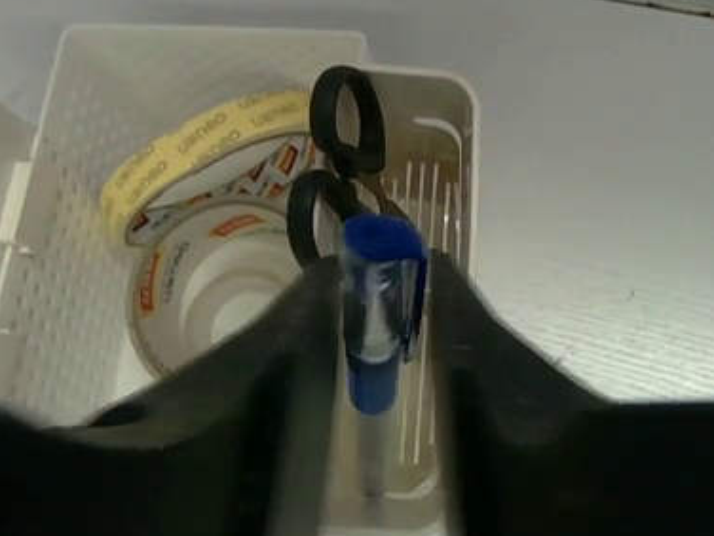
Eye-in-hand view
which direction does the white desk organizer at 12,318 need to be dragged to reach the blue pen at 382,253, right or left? right
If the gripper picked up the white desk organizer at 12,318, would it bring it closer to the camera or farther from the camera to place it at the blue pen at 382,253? closer
